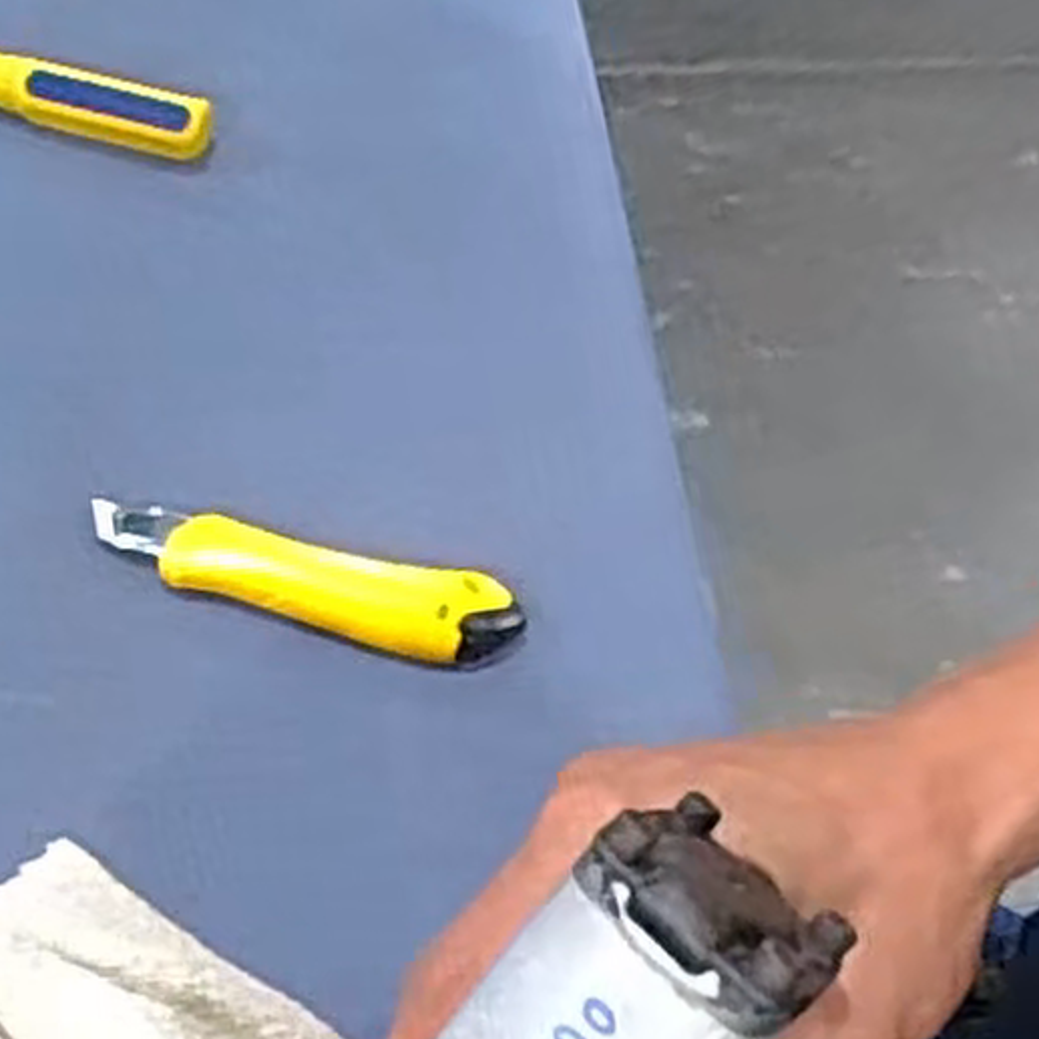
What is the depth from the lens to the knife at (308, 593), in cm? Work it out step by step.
Edge pixels: (96, 539), (523, 634)
Actual size parallel to the image plane ≈ 16.7 cm
Size in the image = √((523 - 96)² + (634 - 539)²) = 437 px
Focal length ≈ 1620 px
Depth = focal length × actual size / size in the image = 1620 × 16.7 / 437 = 61.9 cm
